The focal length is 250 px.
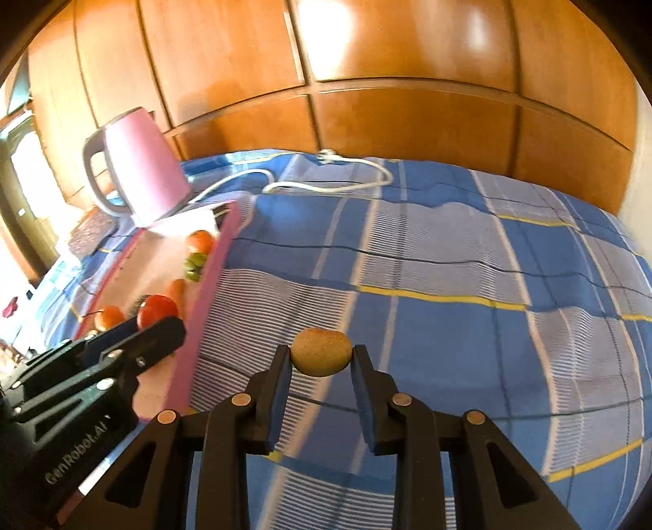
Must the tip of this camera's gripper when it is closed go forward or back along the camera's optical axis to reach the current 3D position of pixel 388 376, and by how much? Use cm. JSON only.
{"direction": "back", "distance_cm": 3.8}

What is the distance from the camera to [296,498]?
10.7 cm

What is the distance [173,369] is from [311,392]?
10.1 cm

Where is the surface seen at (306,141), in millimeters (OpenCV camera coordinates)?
(-26, -283, 440)

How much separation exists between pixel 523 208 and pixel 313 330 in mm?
360

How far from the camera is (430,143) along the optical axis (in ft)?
1.220

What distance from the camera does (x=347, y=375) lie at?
16.5 cm

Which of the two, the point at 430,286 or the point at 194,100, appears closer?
the point at 430,286

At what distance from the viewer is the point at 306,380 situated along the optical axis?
166mm

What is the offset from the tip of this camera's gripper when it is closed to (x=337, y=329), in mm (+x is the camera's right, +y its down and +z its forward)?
(13, -1, 65)

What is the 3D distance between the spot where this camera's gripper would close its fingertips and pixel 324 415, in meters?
0.050

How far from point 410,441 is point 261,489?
117mm

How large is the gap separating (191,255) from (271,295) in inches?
3.94

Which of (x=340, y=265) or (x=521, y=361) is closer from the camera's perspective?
(x=521, y=361)

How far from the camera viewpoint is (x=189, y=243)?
26.4 centimetres

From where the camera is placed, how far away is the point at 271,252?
273 millimetres

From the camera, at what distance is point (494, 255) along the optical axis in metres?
0.217

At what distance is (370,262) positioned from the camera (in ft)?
0.791

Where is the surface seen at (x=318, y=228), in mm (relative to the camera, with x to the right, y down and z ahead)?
(-1, -65, 285)

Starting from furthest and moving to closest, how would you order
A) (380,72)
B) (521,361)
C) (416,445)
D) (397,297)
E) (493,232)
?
1. (380,72)
2. (493,232)
3. (397,297)
4. (521,361)
5. (416,445)

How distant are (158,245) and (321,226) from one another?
261 mm

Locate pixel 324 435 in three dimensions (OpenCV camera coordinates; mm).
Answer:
(3, 94, 136)

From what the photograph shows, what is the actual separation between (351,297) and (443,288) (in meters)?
0.084

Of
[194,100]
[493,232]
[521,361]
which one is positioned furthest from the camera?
[194,100]

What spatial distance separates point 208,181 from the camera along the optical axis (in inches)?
19.45

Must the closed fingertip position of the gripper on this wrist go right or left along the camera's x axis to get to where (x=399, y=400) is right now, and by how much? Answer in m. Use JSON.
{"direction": "right", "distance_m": 0.026}

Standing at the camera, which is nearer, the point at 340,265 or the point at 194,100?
the point at 340,265
